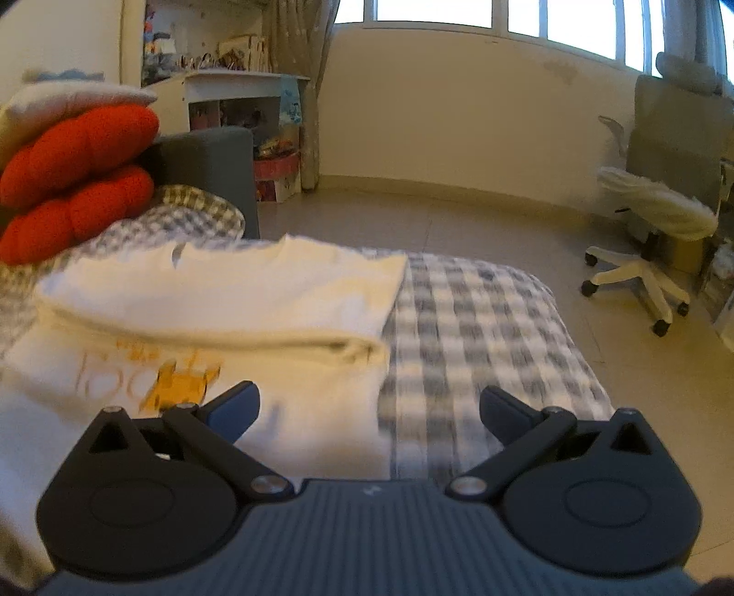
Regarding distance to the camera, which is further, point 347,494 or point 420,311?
point 420,311

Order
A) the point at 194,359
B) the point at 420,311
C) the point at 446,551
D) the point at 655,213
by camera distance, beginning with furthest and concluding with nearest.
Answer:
1. the point at 655,213
2. the point at 420,311
3. the point at 194,359
4. the point at 446,551

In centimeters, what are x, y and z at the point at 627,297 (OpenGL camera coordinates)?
(108.4, 2.7, -112.6)

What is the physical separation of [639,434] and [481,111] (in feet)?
6.944

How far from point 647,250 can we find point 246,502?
5.146 ft

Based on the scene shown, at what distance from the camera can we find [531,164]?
179.3 centimetres

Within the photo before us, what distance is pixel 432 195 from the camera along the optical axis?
205.8 centimetres

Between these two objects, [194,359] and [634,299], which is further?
[634,299]

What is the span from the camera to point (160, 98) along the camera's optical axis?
0.943 metres

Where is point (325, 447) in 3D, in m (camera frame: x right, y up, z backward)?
(-0.023, -0.074, -0.165)

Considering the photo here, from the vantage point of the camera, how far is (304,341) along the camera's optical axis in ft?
0.723

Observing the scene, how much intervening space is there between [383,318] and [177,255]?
10.06 inches

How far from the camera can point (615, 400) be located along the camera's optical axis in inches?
27.47

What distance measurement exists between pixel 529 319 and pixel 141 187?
2.229ft

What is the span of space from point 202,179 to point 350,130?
1631 millimetres

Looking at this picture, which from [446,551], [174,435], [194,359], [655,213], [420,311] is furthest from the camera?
[655,213]

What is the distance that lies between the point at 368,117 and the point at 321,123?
314mm

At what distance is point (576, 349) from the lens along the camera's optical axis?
26.1 centimetres

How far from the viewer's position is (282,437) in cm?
17.2

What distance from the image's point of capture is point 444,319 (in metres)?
0.274

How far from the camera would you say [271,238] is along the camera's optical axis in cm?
149.4

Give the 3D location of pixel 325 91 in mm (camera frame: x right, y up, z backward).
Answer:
(-281, 1363, -1862)

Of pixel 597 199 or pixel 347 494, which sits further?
pixel 597 199
